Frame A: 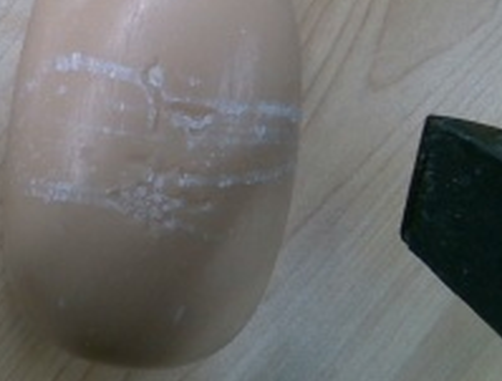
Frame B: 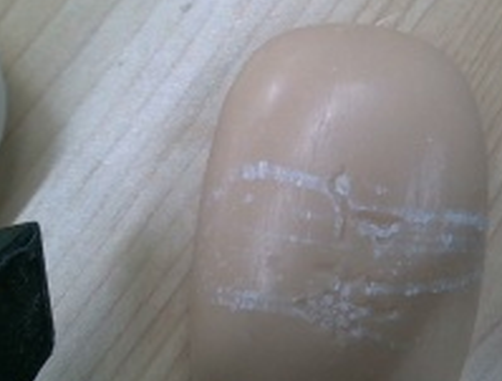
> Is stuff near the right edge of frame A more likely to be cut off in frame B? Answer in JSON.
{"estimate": "yes"}
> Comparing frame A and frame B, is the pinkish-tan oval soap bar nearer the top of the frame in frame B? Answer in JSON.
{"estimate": "no"}
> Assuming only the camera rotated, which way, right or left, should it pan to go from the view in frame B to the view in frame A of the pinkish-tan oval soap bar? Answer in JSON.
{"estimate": "right"}
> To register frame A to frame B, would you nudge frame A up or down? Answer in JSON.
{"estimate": "down"}
